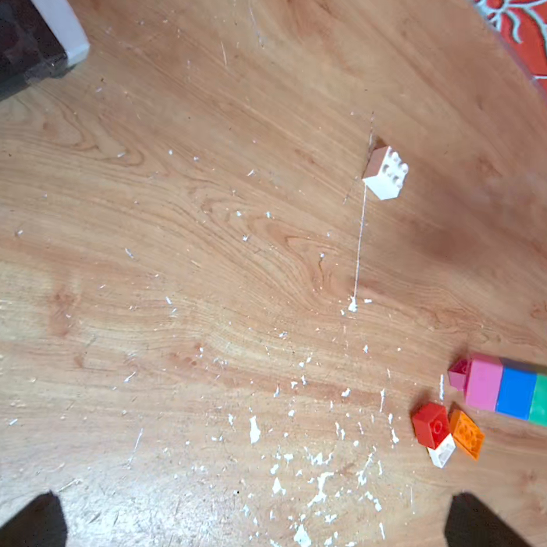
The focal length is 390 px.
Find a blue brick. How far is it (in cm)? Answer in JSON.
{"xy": [517, 386], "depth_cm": 27.7}
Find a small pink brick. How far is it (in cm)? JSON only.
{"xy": [486, 369], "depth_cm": 28.4}
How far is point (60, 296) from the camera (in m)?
0.230
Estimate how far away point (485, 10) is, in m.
0.495
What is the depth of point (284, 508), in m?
0.328
